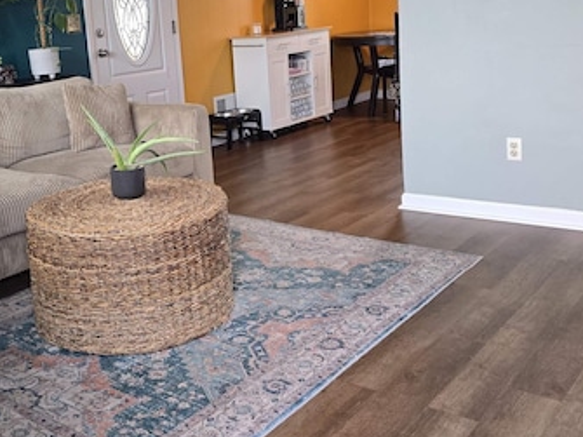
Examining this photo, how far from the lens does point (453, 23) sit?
3679 mm

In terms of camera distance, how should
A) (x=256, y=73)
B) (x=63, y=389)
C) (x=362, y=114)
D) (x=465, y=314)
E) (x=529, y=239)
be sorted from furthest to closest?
(x=362, y=114), (x=256, y=73), (x=529, y=239), (x=465, y=314), (x=63, y=389)

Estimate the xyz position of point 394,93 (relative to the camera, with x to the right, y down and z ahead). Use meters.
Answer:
(1.01, -1.25, 7.35)

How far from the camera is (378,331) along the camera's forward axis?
8.68 feet

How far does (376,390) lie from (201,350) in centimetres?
60

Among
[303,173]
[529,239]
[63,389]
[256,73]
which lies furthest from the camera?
[256,73]

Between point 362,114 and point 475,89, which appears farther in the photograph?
point 362,114

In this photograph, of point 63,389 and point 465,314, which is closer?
point 63,389

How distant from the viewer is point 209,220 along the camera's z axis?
255 cm

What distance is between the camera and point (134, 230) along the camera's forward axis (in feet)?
7.79

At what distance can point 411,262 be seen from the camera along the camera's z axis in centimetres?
327

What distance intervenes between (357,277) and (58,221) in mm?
1265

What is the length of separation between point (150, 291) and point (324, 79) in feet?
15.3

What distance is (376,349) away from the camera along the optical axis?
100 inches

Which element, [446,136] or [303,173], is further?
[303,173]

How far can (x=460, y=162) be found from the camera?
3.87 meters

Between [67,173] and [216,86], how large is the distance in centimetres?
282

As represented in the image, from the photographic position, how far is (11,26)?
168 inches

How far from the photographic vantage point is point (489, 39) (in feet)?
11.8

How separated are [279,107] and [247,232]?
106 inches

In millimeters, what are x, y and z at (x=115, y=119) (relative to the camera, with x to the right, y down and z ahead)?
(-976, -549, 3985)

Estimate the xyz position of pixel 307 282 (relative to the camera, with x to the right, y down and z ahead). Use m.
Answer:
(0.06, 0.26, 3.07)

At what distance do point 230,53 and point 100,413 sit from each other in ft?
14.6
